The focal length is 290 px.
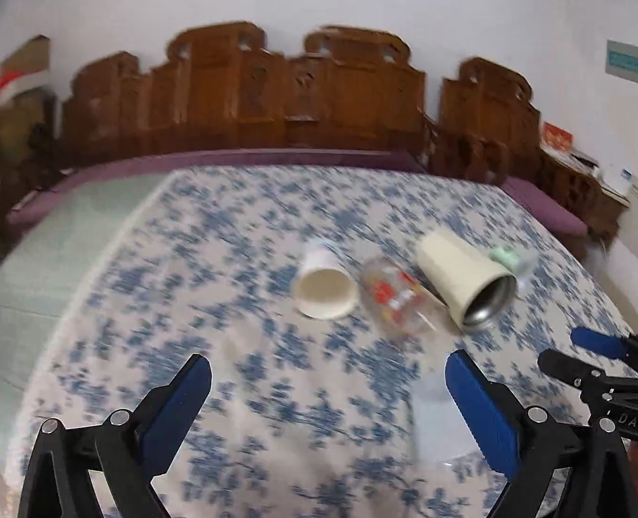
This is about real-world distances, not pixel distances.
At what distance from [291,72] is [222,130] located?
0.43 metres

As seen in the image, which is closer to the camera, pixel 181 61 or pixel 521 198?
pixel 521 198

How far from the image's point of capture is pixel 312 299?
32.0 centimetres

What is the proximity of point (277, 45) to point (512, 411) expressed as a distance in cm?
155.0

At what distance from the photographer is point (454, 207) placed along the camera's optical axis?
62.3 cm

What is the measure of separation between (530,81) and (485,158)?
0.96 meters

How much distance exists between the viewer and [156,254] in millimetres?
409

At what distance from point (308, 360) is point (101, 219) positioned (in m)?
0.55

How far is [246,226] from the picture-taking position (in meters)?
0.49

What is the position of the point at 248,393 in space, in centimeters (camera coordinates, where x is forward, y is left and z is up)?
(24.5, 6.7, -12.4)

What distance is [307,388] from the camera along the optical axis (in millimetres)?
256

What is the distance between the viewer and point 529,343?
300mm

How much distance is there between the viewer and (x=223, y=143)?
1276 millimetres

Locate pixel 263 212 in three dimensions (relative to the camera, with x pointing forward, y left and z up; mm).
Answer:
(528, 103, 87)

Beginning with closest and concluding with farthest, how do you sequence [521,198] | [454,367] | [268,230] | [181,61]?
[454,367], [268,230], [521,198], [181,61]

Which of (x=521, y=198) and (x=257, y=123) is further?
(x=257, y=123)

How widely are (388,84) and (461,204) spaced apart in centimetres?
91.4

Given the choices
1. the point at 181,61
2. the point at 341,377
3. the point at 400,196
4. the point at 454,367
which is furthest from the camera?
the point at 181,61

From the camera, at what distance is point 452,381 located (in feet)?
0.33

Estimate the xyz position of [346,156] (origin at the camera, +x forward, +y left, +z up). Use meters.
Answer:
(1.234, -0.119, 0.459)

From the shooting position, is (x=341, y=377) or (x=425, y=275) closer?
(x=341, y=377)

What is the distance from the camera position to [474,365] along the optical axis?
9.1 centimetres

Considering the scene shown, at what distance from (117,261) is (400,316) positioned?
0.42 meters
